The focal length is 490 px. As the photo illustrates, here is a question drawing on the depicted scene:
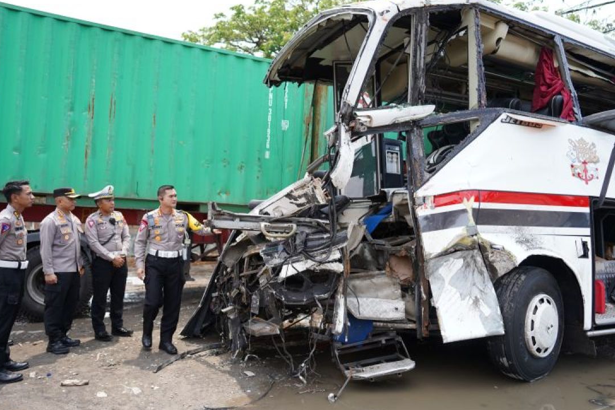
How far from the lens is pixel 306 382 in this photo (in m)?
3.85

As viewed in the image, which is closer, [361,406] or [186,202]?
[361,406]

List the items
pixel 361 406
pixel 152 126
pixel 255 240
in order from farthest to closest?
pixel 152 126 → pixel 255 240 → pixel 361 406

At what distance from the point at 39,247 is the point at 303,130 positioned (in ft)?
12.4

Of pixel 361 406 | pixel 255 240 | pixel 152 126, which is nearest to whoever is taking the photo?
pixel 361 406

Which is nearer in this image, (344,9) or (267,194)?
(344,9)

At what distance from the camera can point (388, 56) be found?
474 cm

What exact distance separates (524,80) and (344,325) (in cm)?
320

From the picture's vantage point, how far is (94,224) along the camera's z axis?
5.13 metres

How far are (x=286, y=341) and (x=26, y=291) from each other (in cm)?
312

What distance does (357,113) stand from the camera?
3429 millimetres

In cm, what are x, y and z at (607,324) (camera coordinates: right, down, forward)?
(255, 102, 422)

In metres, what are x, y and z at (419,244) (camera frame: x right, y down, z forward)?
(0.80, 0.28, 3.53)

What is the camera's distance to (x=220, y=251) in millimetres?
5850

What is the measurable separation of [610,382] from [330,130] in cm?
315

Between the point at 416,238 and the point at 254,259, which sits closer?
the point at 416,238

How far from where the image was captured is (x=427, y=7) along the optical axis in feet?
12.1

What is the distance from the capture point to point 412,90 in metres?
3.71

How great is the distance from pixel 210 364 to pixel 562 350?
3451 mm

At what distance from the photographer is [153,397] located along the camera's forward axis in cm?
356

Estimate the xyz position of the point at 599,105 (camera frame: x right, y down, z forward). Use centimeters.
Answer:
(326, -111, 556)

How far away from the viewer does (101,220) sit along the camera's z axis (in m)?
5.20

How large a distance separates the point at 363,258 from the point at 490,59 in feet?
6.82
